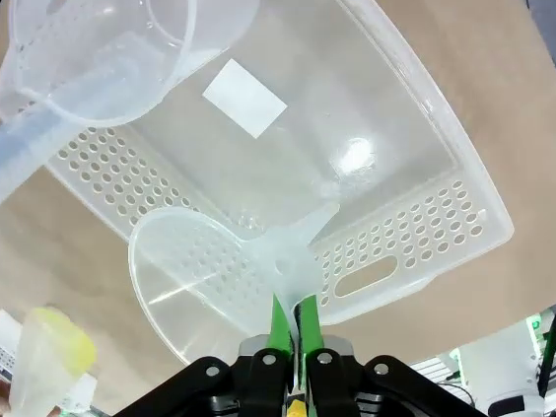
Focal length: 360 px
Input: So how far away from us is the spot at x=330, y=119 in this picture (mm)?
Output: 247 mm
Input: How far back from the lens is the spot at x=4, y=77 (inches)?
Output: 7.1 in
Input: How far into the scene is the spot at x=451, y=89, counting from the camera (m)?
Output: 0.215 m
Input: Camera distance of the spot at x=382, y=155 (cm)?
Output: 25.5 cm
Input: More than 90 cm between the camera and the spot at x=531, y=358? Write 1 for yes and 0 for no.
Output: 0
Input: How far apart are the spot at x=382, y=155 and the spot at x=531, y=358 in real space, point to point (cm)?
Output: 45.2 cm
